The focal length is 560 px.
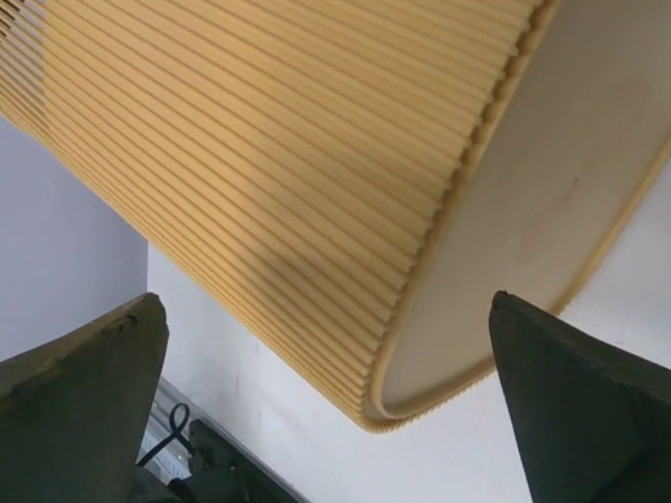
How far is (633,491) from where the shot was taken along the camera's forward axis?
0.080 m

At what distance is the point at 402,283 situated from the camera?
13.0 centimetres

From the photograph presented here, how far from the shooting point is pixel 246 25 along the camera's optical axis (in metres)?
0.137

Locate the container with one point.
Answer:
[301,91]

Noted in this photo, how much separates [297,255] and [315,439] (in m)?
0.383

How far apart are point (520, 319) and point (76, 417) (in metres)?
0.092

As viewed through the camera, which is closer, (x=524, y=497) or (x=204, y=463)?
(x=524, y=497)

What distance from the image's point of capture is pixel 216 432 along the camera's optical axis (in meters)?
0.610

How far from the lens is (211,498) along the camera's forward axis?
53.1 cm

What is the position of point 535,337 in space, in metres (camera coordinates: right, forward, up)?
(0.042, 0.118, -0.018)

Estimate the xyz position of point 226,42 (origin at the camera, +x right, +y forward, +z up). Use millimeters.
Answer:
(-28, 141, 53)

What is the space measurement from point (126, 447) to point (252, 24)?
102 millimetres

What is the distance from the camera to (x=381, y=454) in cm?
43.5

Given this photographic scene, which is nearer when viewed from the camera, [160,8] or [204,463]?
[160,8]

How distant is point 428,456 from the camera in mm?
401

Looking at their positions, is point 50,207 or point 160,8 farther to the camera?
point 50,207

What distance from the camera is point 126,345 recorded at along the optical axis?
0.395 ft

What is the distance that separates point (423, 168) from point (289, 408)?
0.427 m
